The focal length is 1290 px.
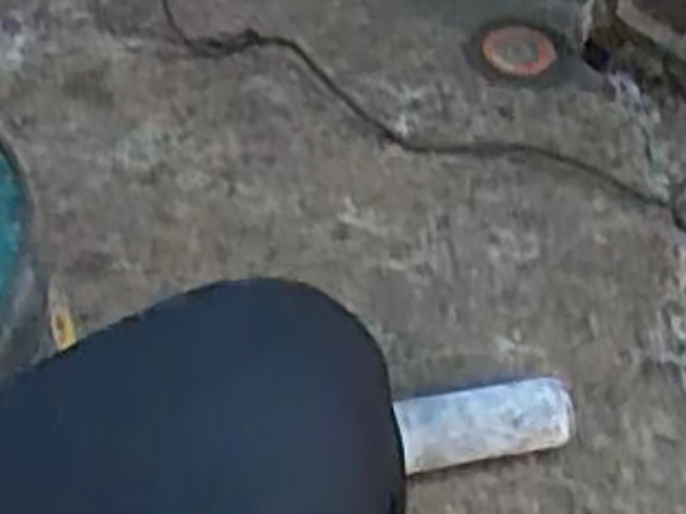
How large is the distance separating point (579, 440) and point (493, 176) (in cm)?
26.1

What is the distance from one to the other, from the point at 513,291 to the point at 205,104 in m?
0.321

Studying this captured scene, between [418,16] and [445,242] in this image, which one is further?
[418,16]

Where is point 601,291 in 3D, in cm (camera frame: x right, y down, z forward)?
(21.3, 2.8, 105.8)

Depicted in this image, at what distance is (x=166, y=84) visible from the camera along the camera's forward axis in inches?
45.55

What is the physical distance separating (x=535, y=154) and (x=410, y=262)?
166 millimetres

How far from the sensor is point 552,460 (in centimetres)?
96.6

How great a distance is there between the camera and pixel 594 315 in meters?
1.044

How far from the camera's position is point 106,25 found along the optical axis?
119.8 centimetres

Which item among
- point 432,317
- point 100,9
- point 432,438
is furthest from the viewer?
point 100,9

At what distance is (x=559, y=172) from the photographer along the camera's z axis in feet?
3.710

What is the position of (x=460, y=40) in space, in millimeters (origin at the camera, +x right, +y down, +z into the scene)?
(120, -220, 1292)

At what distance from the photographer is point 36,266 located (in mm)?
648

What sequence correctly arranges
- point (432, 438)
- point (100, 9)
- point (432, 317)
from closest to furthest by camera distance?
1. point (432, 438)
2. point (432, 317)
3. point (100, 9)

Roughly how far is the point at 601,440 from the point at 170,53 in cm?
51.8

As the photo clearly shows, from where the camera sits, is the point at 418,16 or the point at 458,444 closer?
the point at 458,444

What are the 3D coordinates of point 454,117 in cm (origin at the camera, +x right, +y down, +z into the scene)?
(10.2, -12.9, 117.5)

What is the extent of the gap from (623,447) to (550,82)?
42.3cm

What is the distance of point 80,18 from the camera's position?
1.207m

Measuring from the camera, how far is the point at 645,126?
1211 millimetres

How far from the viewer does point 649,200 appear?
3.685 feet

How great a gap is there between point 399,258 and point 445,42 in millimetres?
316
